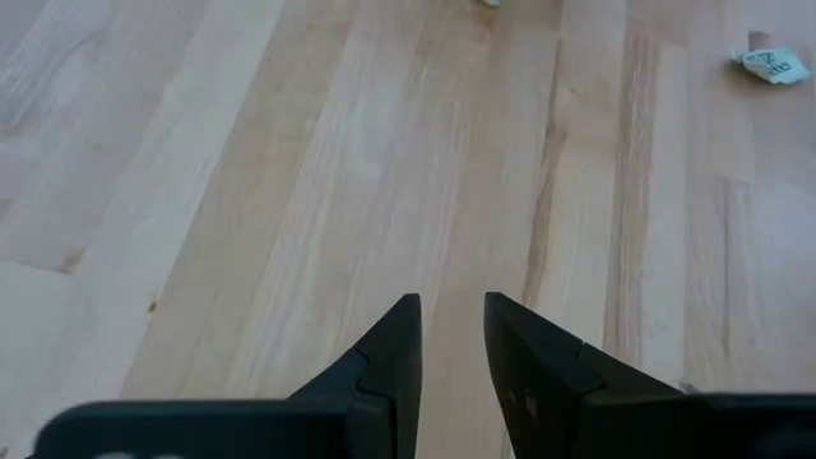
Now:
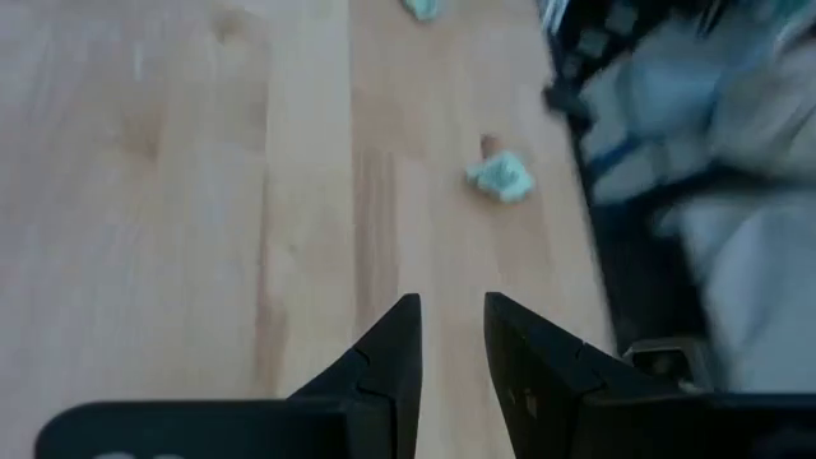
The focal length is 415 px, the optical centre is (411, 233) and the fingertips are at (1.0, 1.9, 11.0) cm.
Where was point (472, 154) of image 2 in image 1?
[738, 46]
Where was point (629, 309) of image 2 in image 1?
out of view
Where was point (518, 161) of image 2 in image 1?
[792, 54]
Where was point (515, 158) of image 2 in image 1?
[789, 52]
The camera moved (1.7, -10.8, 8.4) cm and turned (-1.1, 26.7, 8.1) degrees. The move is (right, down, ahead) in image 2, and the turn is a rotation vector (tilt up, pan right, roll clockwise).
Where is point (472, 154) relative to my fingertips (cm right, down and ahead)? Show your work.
Match in image 1: (738, 46)
Lens distortion: small
Corrected for the turn = (738, 46) rotated by (1.1, -26.7, -8.1) degrees = (475, 49)
Parallax in y = 49 − 154 = -105 px
Pixels from centre = 49 − 233 = -184 px
Depth = (focal length × move down − pixels from centre × move ahead) ÷ parallax = (415 × (-10.8) − (-184) × 8.4) ÷ (-105) = (-4482 − (-1545.6)) ÷ (-105) = -2936.4 ÷ (-105) = 28.0 cm
Right of the camera = (x − centre x) × depth ÷ focal length = (472 − 411) × 28.0 ÷ 415 = 4.1 cm
Down from the camera = (y − centre y) × depth ÷ focal length = (154 − 233) × 28.0 ÷ 415 = -5.3 cm
From the fingertips = (right, down, depth) − fingertips = (4.1, -5.3, 28.0) − (1.0, 1.9, 11.0) = (3.1, -7.2, 17.0) cm
Between the fingers? no
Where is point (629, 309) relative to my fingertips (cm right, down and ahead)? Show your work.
Match in image 1: out of view, so can't triangulate
Depth by eye ≈ 28.2 cm
Right of the camera ≈ 15.0 cm
Down from the camera ≈ 5.2 cm
From the fingertips = (right, down, depth) − fingertips = (15.0, 5.2, 28.2) − (1.0, 1.9, 11.0) = (14.0, 3.3, 17.2) cm
Between the fingers? no
